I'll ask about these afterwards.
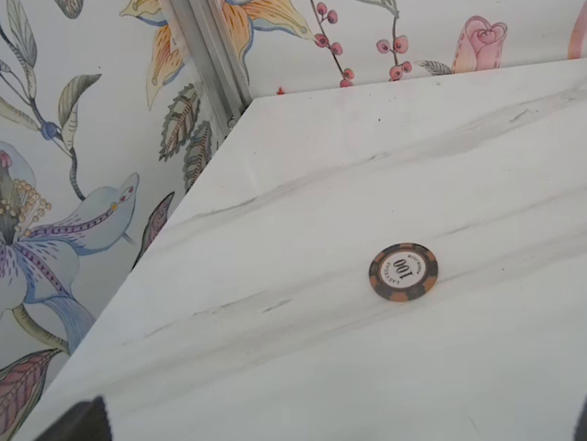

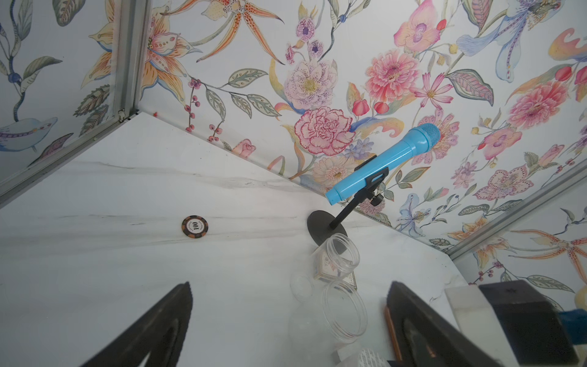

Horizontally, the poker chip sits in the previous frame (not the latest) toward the right.
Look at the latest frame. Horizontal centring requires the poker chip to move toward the right.
